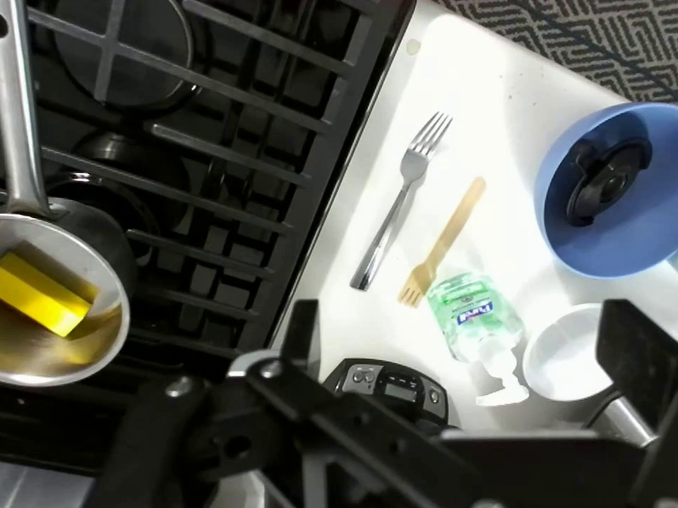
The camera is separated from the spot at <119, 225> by 0.493 m.
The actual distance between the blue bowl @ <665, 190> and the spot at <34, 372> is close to 0.617 m.
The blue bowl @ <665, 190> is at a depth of 0.518 m.
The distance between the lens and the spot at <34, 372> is 0.447 m.
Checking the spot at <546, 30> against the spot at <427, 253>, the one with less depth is the spot at <427, 253>.
